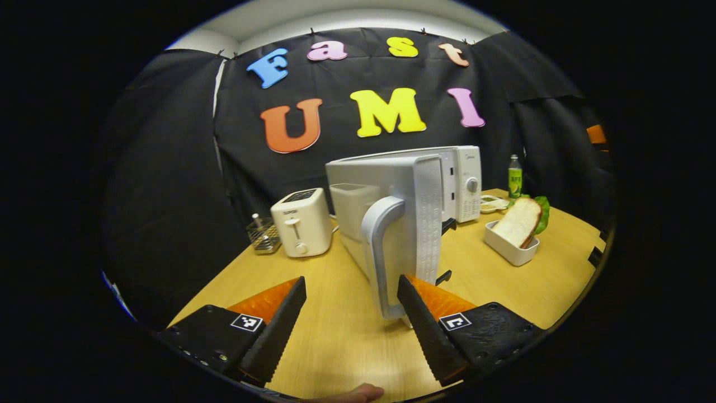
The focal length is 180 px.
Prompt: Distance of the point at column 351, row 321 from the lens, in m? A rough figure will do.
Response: The depth is 0.21 m.

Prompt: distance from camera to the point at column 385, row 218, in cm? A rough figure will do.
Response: Estimated at 13 cm.

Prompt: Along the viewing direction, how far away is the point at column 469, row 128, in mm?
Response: 724 mm or so.

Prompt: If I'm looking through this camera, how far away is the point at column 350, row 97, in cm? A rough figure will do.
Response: Close to 71 cm.

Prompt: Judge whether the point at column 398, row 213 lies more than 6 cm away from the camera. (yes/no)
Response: Yes

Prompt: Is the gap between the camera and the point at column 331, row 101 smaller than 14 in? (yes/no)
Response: No

